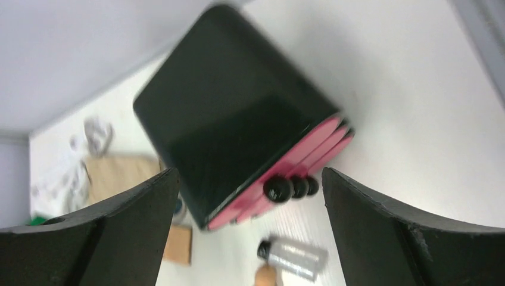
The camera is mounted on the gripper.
Q: Can you see if the round black knob at pixel (277,187) is left of the fingertips?
A: No
Q: how much further forward from the jaw tips to the round black knob at pixel (277,187)
Give it in cm. Tell me briefly.
A: The round black knob at pixel (277,187): 4.5 cm.
